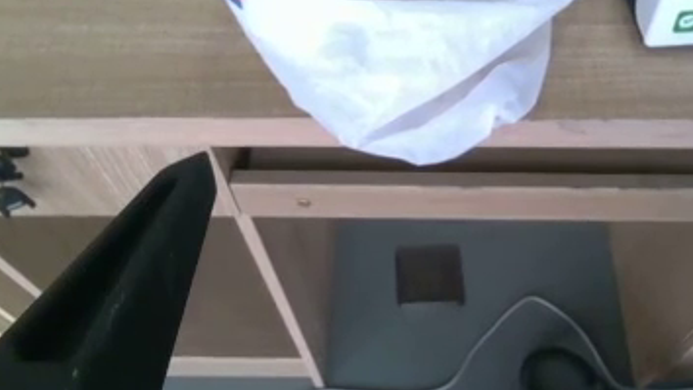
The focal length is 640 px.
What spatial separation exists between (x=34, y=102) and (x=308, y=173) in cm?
19.9

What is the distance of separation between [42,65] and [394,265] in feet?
2.485

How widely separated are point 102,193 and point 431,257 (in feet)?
2.260

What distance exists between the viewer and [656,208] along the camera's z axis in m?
0.518

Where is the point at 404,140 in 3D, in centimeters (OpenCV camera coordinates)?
(3.4, -3.1, 37.2)

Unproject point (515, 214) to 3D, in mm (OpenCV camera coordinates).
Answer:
(145, 18, 540)

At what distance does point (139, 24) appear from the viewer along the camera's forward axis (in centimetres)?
47.7

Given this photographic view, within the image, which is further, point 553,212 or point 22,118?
point 553,212

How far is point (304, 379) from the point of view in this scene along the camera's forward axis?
3.391ft

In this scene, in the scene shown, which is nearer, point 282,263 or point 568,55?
point 568,55

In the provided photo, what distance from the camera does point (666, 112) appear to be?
402 millimetres

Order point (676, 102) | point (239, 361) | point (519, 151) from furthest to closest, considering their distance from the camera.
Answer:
point (239, 361)
point (519, 151)
point (676, 102)

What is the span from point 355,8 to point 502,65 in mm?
110

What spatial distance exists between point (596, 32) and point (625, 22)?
25 mm

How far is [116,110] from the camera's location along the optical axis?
1.419 ft

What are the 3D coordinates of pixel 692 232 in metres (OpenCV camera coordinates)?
(0.435, 0.048, 0.774)

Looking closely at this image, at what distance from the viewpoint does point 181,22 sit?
1.560 ft

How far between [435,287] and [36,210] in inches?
27.48

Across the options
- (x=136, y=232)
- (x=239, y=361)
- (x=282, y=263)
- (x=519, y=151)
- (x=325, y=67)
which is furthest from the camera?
(x=239, y=361)

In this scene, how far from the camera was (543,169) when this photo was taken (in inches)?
20.30

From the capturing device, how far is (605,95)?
413 mm

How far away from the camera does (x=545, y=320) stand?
1049 mm

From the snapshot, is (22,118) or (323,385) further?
(323,385)
